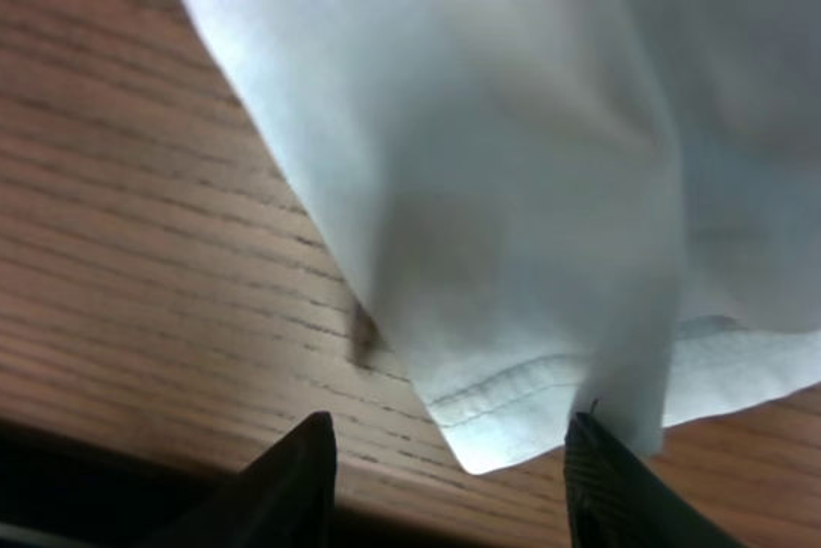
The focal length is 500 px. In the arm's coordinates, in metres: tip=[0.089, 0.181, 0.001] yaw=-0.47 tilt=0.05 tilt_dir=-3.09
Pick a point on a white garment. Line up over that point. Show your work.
White garment: at (616, 183)
Spot straight below the gripper: (453, 406)
Offset right in the picture: about 0.027 m
Offset up in the picture: about 0.050 m
Picture right, in the arm's axes = (cos(yaw), sin(yaw)) = (cos(-0.47), sin(-0.47)) = (0.892, -0.453)
Picture up, in the arm's axes = (-sin(yaw), cos(yaw)) = (0.453, 0.892)
Move = offset right * picture right + offset up * picture up = 0.027 * (0.892, -0.453) + 0.050 * (0.453, 0.892) = (0.047, 0.032) m
Goal = tip + move = (0.089, 0.181) + (0.047, 0.032) = (0.136, 0.213) m
Distance to move = sqrt(0.047^2 + 0.032^2) = 0.057 m
Lined up before the move (within 0.02 m)? 0.057 >= 0.02, so no
